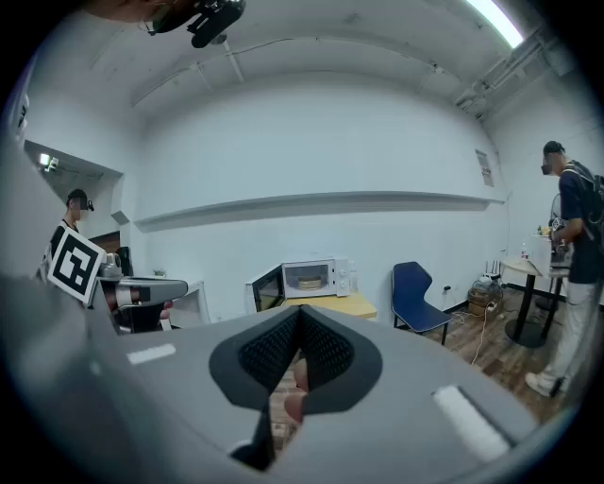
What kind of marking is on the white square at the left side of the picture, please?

A black-and-white square marker pattern

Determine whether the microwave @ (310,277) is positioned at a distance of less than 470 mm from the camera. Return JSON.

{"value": false}

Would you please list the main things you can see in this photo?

Gripper, microwave, yellow table, blue chair, round table, two people, square marker

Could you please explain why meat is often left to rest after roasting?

Resting lets the juices settle back into the meat, so it stays moister when it is sliced.

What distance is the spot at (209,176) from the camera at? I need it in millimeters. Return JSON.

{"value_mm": 1186}

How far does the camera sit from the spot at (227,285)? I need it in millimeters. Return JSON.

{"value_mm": 1348}

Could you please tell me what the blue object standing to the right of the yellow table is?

A chair

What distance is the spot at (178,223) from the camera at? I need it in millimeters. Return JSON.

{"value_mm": 1373}

